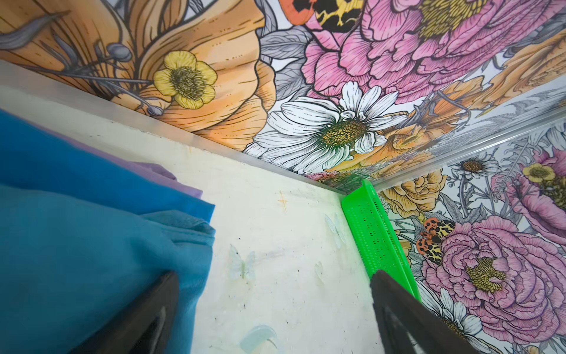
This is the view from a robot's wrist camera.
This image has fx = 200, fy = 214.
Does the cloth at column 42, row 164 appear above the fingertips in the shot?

Yes.

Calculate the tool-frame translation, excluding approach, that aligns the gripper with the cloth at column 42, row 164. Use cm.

Go 10.3 centimeters left and 5.0 centimeters up.

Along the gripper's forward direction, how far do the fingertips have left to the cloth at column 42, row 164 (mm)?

20 millimeters along the approach axis.

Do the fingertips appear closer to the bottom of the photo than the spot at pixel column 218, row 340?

No.

